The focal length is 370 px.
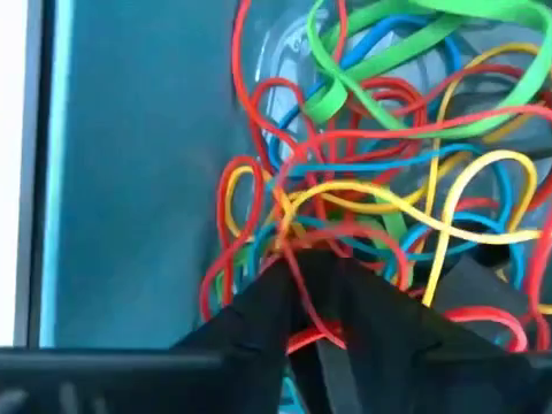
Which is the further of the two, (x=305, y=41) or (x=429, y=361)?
(x=305, y=41)

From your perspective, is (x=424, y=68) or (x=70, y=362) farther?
(x=424, y=68)

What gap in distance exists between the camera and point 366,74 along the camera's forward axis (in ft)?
0.382

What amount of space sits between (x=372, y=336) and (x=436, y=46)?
0.094 meters

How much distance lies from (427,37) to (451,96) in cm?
2.0

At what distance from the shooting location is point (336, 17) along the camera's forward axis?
0.121 m

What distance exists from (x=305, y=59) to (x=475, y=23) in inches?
2.13

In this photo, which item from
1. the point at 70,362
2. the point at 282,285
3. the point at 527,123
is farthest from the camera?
the point at 527,123

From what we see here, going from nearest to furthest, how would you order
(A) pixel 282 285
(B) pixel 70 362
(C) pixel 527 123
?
(B) pixel 70 362 < (A) pixel 282 285 < (C) pixel 527 123

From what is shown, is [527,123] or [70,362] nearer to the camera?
[70,362]

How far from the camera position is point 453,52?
115 millimetres

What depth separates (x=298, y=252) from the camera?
4.04 inches

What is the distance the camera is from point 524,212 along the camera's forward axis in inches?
4.42

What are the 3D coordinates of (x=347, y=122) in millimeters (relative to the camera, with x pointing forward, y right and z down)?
(122, 24, -28)

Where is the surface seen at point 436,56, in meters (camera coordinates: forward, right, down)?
(0.119, 0.052, -0.048)

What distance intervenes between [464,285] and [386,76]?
0.070 m

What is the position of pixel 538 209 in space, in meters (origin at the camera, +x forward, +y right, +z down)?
(0.117, 0.084, 0.001)

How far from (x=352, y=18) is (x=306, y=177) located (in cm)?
5.3

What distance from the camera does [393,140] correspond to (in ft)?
0.382

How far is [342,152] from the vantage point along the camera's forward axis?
0.120 metres

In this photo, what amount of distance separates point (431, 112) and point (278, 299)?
82mm

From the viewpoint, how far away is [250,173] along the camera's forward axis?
0.422 feet

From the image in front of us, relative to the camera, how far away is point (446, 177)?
0.117 meters
